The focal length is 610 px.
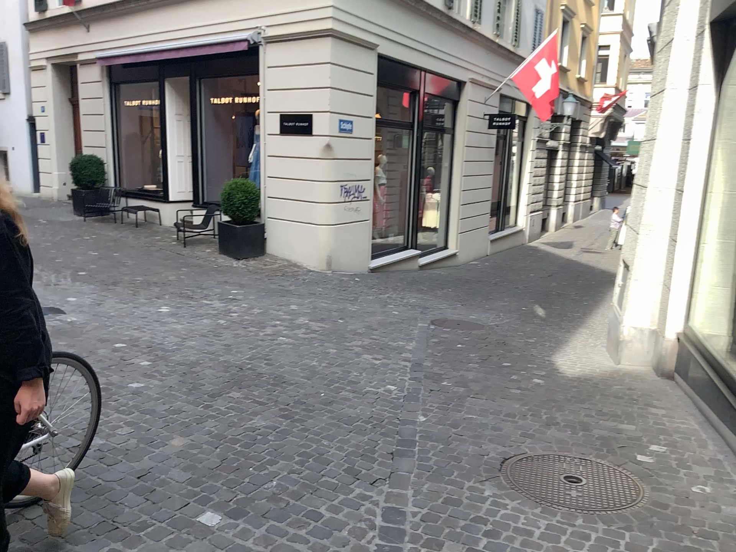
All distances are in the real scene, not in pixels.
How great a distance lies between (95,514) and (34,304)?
1.22 meters

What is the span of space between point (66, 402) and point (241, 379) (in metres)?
1.22

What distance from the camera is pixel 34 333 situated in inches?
73.0

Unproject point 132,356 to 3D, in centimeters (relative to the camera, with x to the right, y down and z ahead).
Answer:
(-183, 64, 488)

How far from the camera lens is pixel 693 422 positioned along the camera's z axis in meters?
4.23

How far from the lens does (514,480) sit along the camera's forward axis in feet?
10.8

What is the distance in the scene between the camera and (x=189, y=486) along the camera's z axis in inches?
116

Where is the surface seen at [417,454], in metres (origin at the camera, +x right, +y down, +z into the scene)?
(0.32, 1.04, 3.57)

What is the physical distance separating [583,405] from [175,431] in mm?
2916

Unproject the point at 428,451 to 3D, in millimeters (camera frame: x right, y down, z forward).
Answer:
(393, 1036, 3621)

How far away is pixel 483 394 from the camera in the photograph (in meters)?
4.75

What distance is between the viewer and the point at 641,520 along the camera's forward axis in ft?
9.45

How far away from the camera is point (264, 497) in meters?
2.90

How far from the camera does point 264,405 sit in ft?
13.6

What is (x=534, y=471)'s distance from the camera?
11.1 ft

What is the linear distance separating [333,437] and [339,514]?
92cm
